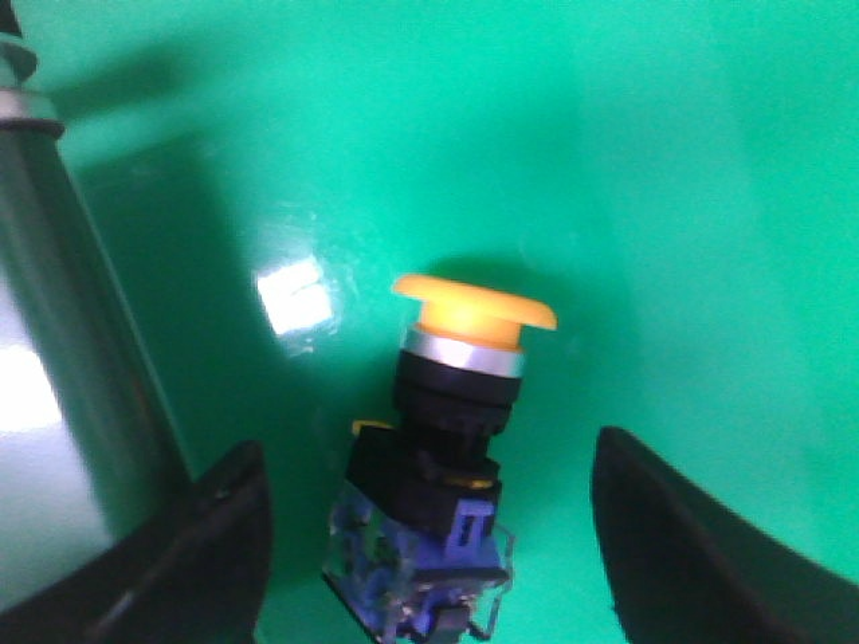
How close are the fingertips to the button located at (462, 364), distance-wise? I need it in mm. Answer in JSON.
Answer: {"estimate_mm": 26}
